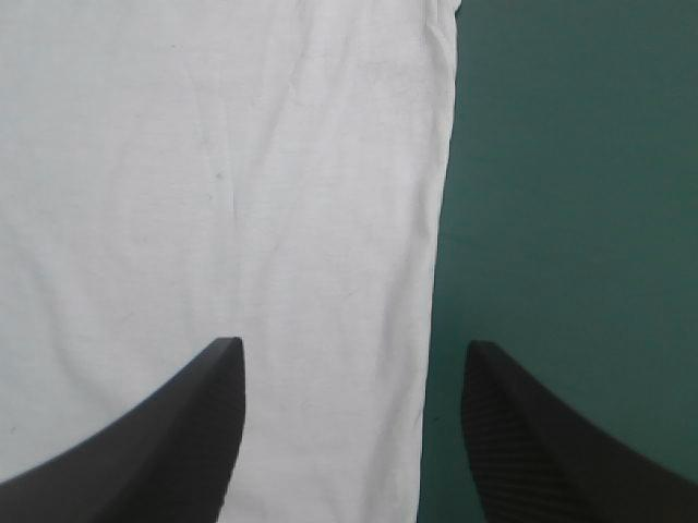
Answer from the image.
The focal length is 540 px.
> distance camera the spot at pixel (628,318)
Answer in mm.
About 301 millimetres.
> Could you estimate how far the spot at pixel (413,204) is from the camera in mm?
About 325 millimetres.
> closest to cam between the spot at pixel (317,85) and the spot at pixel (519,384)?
Pretty sure it's the spot at pixel (519,384).
